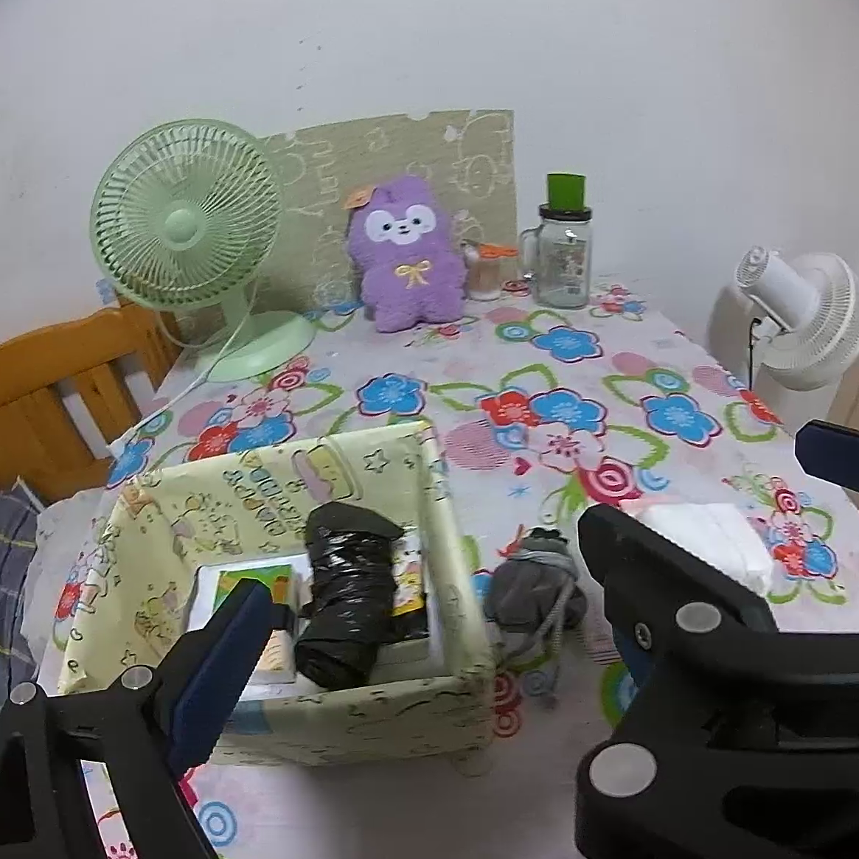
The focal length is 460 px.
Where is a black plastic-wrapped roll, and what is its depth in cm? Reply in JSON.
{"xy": [347, 593], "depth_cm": 20.8}
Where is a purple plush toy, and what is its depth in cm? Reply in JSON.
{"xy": [410, 254], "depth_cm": 52.9}
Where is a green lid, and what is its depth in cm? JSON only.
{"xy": [567, 192], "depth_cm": 49.0}
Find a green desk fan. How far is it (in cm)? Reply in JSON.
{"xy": [185, 232], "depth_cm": 35.6}
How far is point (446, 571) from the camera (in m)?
0.19
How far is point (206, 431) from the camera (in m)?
0.44
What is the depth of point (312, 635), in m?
0.18
